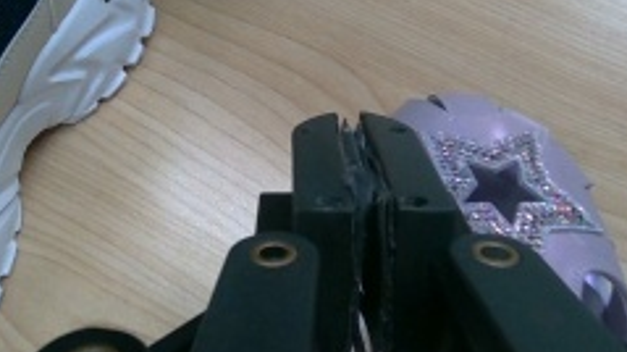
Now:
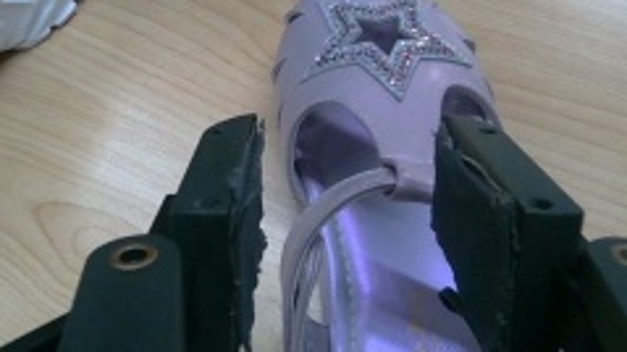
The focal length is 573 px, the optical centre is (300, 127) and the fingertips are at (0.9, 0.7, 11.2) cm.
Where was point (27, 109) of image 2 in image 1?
[71, 199]
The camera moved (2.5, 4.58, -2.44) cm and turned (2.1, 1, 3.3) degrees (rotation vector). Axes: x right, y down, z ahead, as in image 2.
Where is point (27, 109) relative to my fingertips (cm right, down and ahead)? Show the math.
Same point in image 1: (71, 199)
Lens distortion: small
With the camera's turn undone = (71, 199) rotated by (-2.1, -1, -3.3) degrees = (63, 235)
Parallax in y = 235 - 109 = 126 px
Pixels from centre = 235 - 127 = 108 px
Depth = (focal length × move down - pixels from centre × move ahead) / parallax = (573 × 4.58 - 108 × (-2.44)) / 126 = (2624.34 - (-263.52)) / 126 = 2887.86 / 126 = 22.9 cm
Right of the camera = (x - centre x) × depth / focal length = (27 - 300) × 22.9 / 573 = -10.9 cm
Down from the camera = (y - centre y) × depth / focal length = (109 - 127) × 22.9 / 573 = -0.7 cm
From the fingertips = (right, down, depth) - fingertips = (-10.9, -0.7, 22.9) - (0.9, 0.7, 11.2) = (-11.8, -1.4, 11.7) cm
Between the fingers? no
